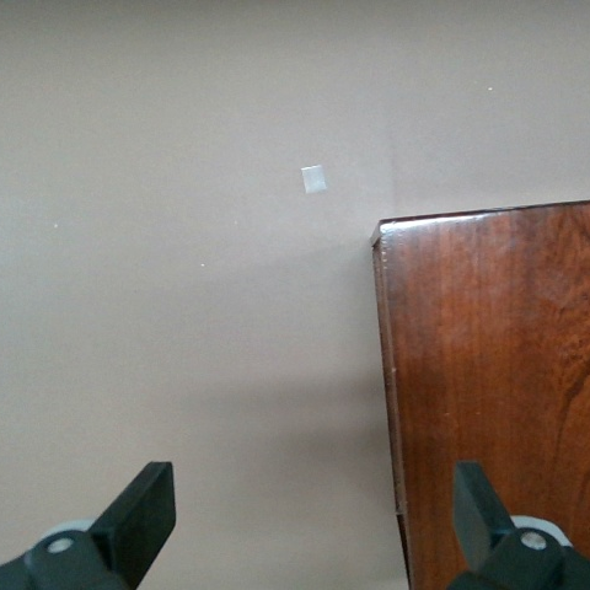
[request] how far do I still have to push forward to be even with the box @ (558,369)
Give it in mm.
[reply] 192 mm.
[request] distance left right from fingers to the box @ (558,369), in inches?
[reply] Right: 6.8 in.
